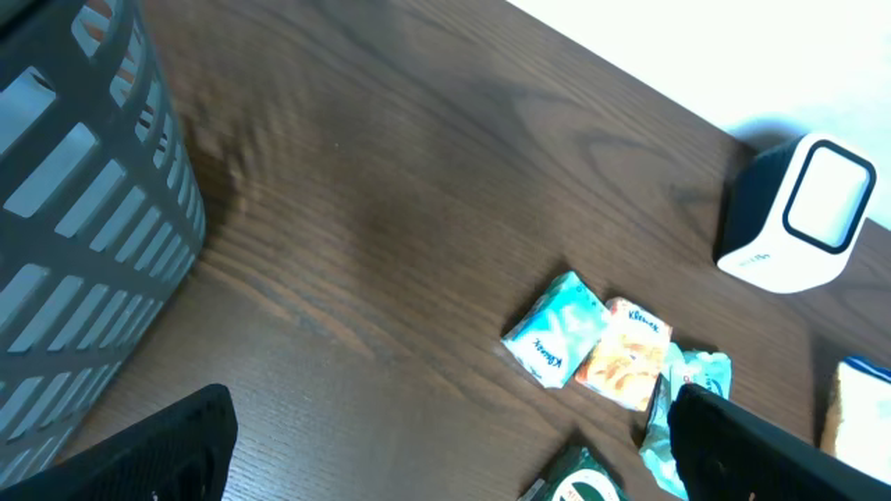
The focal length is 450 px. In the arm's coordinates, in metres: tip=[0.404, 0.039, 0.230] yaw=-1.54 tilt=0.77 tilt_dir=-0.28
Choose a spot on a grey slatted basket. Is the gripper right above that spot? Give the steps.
Grey slatted basket: pixel (100, 196)
Going straight down, the gripper lands at: (348, 385)
Error right in the picture ≈ -0.103 m
Error up in the picture ≈ 0.066 m
Picture right, in the arm's axes = (cos(yaw), sin(yaw)) = (cos(-1.54), sin(-1.54)) = (0.031, -1.000)
Picture up, in the arm's axes = (-sin(yaw), cos(yaw)) = (1.000, 0.031)
Move = error right × picture right + error up × picture up = -0.103 × (0.031, -1.000) + 0.066 × (1.000, 0.031) = (0.063, 0.105) m
Goal = tip + move = (0.404, 0.039) + (0.063, 0.105) = (0.467, 0.144) m
Distance to move = √(0.063² + 0.105²) = 0.122 m
Lined up (within 0.02 m)? 0.122 ≥ 0.02, so no
